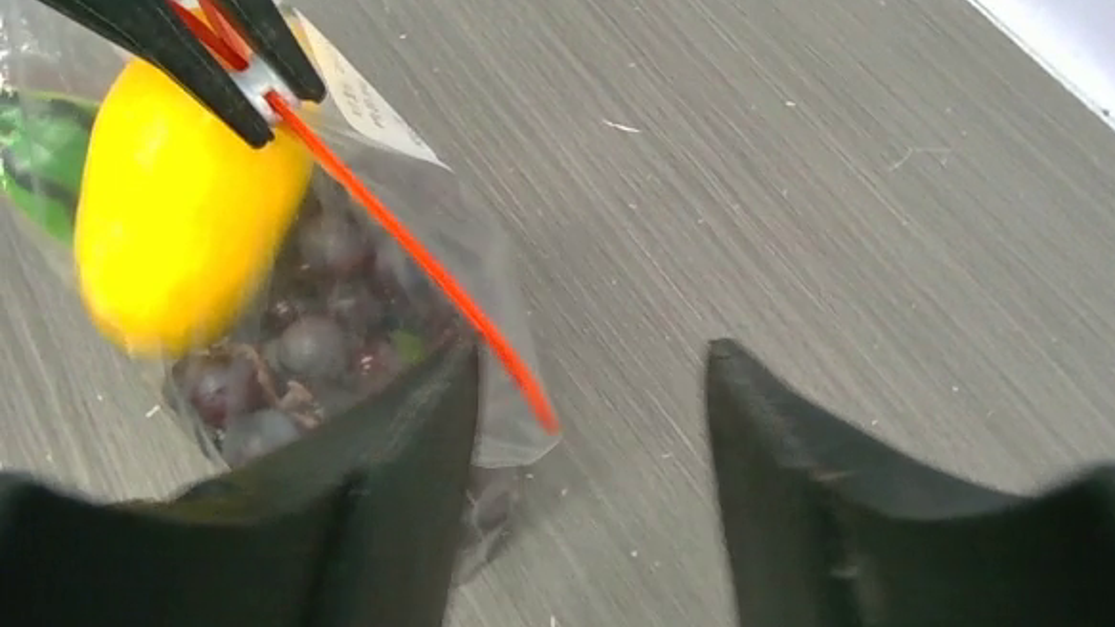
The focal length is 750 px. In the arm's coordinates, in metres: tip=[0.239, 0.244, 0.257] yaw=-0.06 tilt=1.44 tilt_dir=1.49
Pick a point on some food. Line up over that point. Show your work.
Food: pixel (173, 266)
Where the gripper would land: (518, 569)
Gap right in the picture ≈ -0.111 m
Gap up in the picture ≈ 0.045 m
Picture right, in the arm's axes = (cos(yaw), sin(yaw)) = (cos(-0.06), sin(-0.06)) = (0.998, -0.060)
Picture up, in the arm's axes = (-sin(yaw), cos(yaw)) = (0.060, 0.998)
Move = gap right × picture right + gap up × picture up = -0.111 × (0.998, -0.060) + 0.045 × (0.060, 0.998) = (-0.108, 0.052) m
New position = tip + move = (0.239, 0.244) + (-0.108, 0.052) = (0.131, 0.296) m
Distance to move = √((-0.108)² + 0.052²) = 0.120 m
Lined up before the move (within 0.02 m)? 0.120 ≥ 0.02, so no
